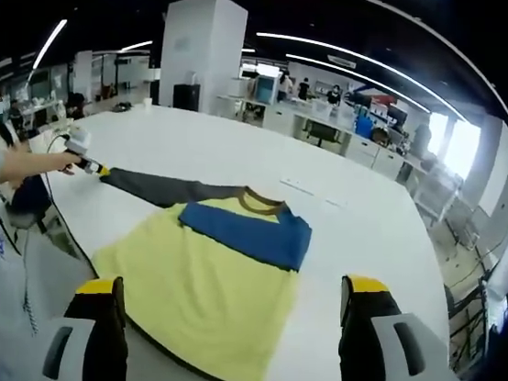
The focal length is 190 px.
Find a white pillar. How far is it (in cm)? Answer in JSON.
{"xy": [204, 51], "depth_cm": 233.5}
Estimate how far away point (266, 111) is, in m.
2.39
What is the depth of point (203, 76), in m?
2.55
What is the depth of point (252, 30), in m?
3.89
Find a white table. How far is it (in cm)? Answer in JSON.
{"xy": [356, 240], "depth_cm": 45.9}
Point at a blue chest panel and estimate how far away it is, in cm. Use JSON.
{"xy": [249, 232], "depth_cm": 43.8}
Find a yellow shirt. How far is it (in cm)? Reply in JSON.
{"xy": [208, 295], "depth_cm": 30.0}
